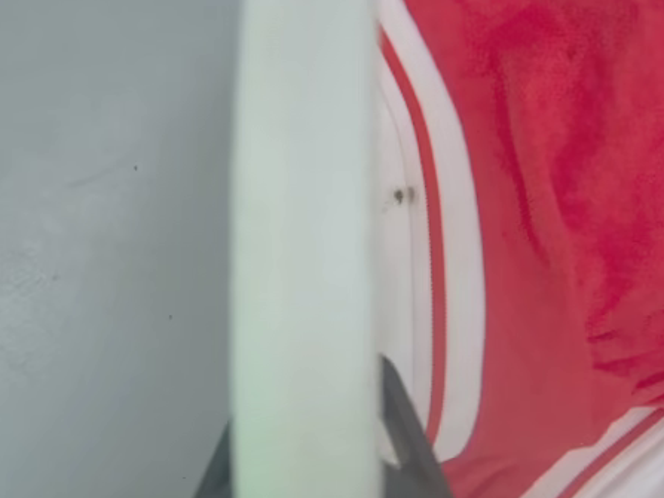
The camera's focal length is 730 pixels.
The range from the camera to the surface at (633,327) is twenty-two centimetres.
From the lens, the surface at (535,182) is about twenty centimetres away.
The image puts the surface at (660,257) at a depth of twenty centimetres.
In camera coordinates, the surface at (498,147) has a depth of twenty-one centimetres.
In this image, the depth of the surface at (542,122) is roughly twenty centimetres.
